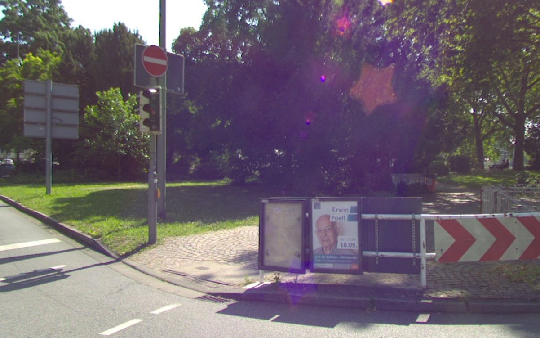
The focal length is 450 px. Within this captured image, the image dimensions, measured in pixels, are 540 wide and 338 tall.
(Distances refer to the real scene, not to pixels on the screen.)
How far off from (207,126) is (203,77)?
3.72m

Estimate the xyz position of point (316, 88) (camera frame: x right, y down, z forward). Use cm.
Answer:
(174, -289, 1650)

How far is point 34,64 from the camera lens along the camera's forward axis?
37.0 meters

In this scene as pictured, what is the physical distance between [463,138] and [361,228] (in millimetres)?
17081

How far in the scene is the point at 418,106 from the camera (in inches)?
700

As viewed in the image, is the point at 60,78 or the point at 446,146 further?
the point at 60,78

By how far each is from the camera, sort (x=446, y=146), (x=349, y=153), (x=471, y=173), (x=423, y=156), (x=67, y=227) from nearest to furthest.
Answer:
(x=67, y=227)
(x=349, y=153)
(x=446, y=146)
(x=423, y=156)
(x=471, y=173)

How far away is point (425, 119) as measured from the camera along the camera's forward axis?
67.5 ft

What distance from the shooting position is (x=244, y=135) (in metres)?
17.7

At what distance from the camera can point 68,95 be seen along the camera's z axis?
20.1 meters

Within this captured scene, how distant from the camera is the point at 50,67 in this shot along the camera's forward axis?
33.4 m

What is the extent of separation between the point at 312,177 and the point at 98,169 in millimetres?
28112

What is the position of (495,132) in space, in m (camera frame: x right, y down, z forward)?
(33.91, -5.37, 66.03)

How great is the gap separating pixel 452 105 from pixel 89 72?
25271 millimetres

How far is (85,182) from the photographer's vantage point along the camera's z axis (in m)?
30.0

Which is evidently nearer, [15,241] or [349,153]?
[15,241]

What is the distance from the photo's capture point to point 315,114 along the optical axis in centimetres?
1572

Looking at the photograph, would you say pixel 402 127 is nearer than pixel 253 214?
No

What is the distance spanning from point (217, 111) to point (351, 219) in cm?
1483

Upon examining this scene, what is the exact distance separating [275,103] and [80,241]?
812cm

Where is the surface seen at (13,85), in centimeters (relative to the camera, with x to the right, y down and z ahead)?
(-2092, -666, 3744)

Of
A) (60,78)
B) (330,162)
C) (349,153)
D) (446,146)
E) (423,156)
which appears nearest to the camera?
(349,153)

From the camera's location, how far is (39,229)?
1212cm
